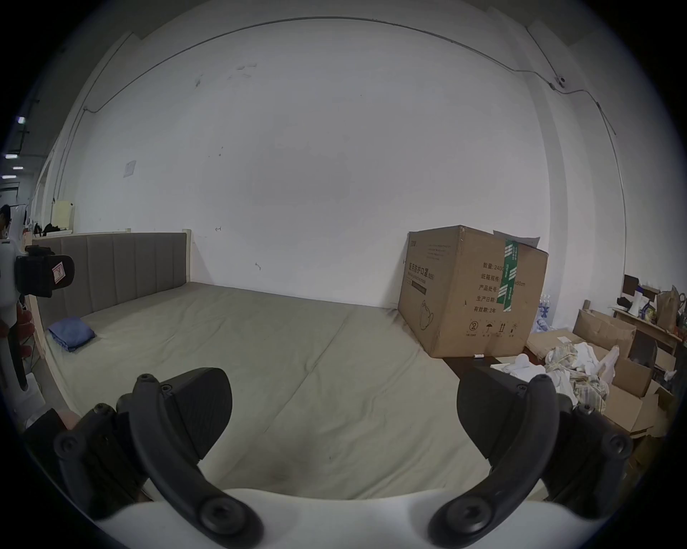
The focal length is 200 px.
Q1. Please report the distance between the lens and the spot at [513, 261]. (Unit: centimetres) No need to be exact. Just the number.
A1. 62

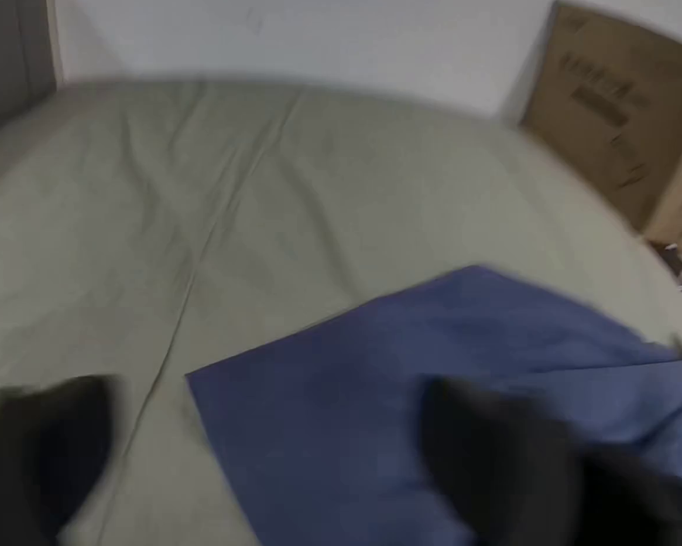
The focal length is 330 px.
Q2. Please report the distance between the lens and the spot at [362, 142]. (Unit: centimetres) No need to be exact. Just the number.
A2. 53

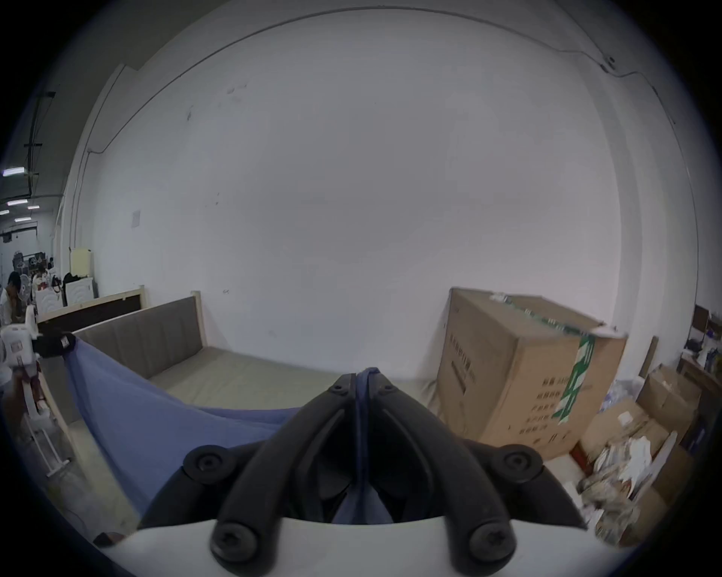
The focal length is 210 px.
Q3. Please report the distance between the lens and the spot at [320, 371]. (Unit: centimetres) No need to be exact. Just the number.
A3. 110

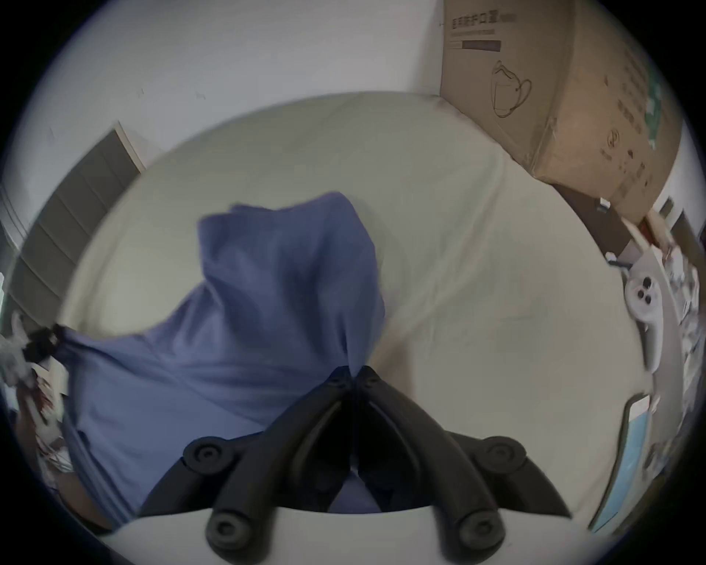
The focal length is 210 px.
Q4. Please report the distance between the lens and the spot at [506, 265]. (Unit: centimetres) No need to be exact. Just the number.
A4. 13

